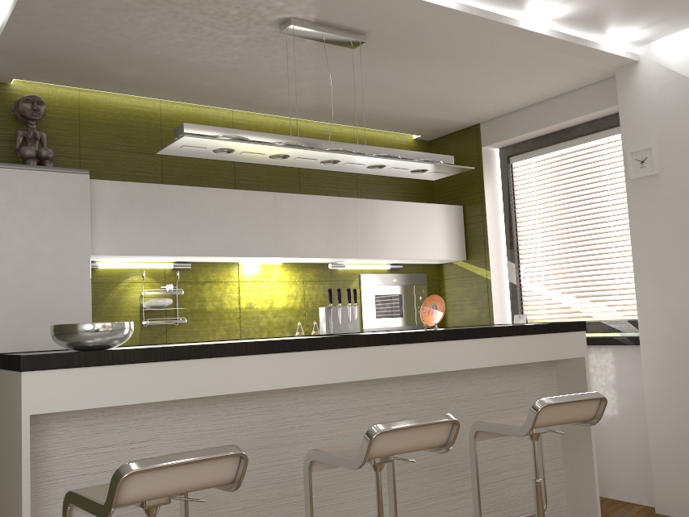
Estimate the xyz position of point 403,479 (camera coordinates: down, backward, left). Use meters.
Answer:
(1.06, -3.44, -0.28)

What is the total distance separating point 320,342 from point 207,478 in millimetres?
1039

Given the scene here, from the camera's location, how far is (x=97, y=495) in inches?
78.5

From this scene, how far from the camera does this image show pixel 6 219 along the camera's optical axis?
3586 millimetres

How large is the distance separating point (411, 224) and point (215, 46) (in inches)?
85.0

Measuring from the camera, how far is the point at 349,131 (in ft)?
18.1

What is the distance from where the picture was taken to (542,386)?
407 cm

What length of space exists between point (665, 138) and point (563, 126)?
919mm

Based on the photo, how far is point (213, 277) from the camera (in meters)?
4.72

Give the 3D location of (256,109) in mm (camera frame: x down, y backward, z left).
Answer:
(-1019, -4859, 598)

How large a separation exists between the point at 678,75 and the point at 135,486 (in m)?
3.72

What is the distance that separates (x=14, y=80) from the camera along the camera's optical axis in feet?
13.5

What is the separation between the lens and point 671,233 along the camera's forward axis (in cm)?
416

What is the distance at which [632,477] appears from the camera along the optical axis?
4471mm

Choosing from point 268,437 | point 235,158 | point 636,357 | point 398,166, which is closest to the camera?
point 268,437

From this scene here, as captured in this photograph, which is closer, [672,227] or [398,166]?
[398,166]

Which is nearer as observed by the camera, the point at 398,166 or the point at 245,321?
the point at 398,166

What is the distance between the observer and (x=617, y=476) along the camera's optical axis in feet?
15.0

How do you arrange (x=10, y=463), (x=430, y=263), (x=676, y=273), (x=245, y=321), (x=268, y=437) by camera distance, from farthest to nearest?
(x=430, y=263), (x=245, y=321), (x=676, y=273), (x=268, y=437), (x=10, y=463)

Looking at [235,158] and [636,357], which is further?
[636,357]

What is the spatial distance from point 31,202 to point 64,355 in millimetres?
1562

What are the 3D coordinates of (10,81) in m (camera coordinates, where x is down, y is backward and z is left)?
(-1.02, -4.07, 1.93)

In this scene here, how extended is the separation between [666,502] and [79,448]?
10.8 feet
